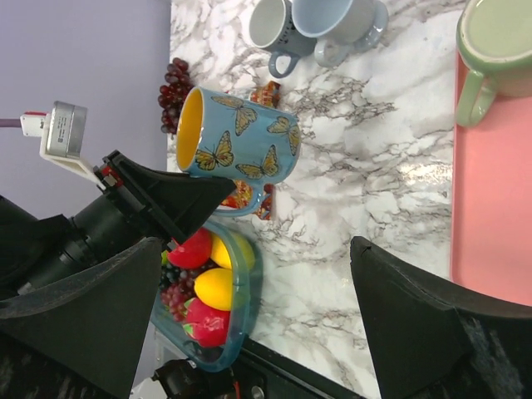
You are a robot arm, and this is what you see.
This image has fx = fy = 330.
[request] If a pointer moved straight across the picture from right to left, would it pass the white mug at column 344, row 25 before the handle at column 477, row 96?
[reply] No
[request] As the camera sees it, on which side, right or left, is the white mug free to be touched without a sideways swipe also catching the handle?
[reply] Left
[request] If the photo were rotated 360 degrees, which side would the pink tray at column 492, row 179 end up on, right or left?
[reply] Right
